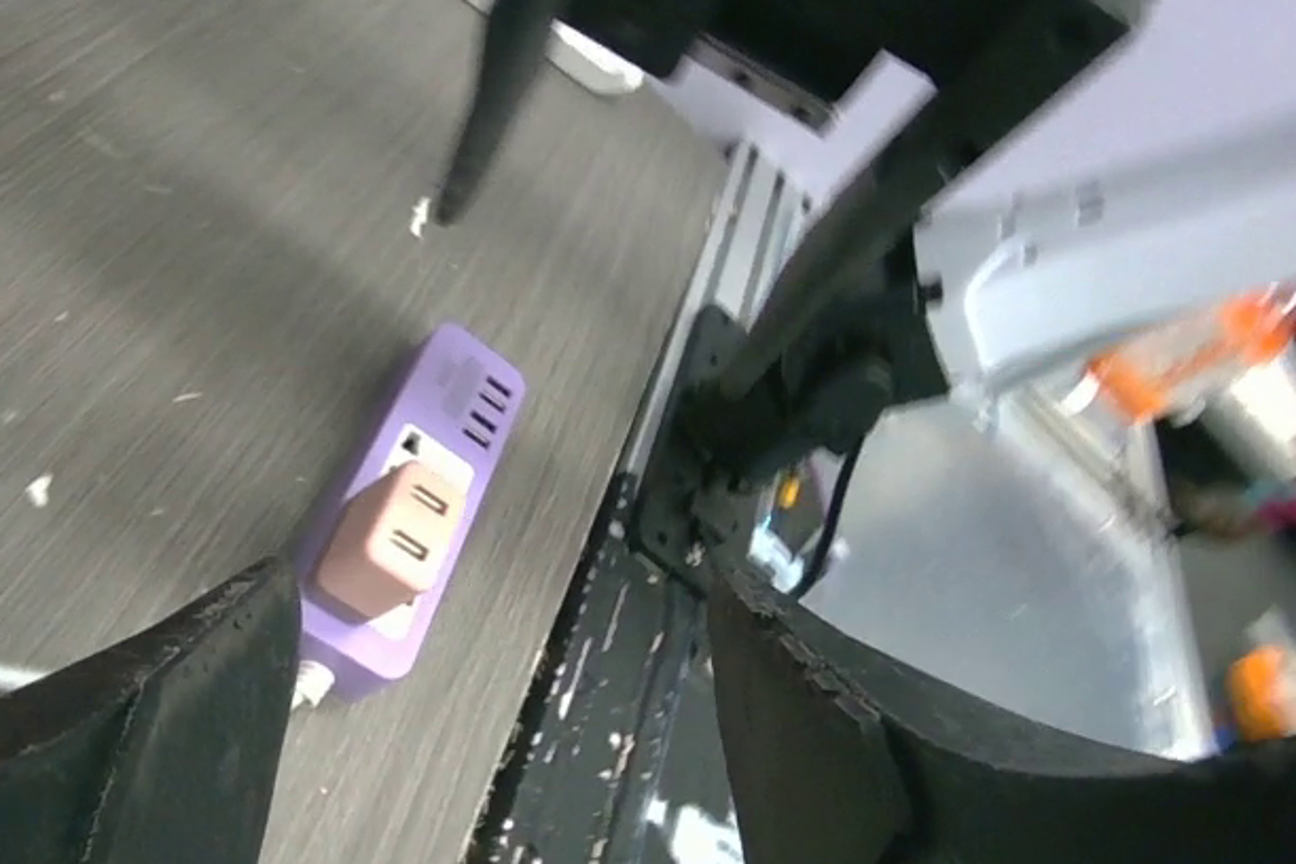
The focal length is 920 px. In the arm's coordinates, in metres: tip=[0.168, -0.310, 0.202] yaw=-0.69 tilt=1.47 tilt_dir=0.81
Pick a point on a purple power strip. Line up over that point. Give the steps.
Purple power strip: pixel (452, 416)
Where the gripper would land: (169, 805)
Gap right in the picture ~ 0.073 m
Gap up in the picture ~ 0.155 m
Picture right, in the arm's axes = (cos(yaw), sin(yaw)) = (cos(-0.69), sin(-0.69)) = (0.771, -0.637)
Picture up, in the arm's axes = (-sin(yaw), cos(yaw)) = (0.637, 0.771)
Move = gap right * picture right + gap up * picture up = 0.073 * (0.771, -0.637) + 0.155 * (0.637, 0.771) = (0.155, 0.073) m
New position = tip + move = (0.168, -0.310) + (0.155, 0.073) = (0.323, -0.237) m
Distance to move = sqrt(0.155**2 + 0.073**2) = 0.171 m
Lined up before moving (within 0.02 m)? 0.171 >= 0.02, so no
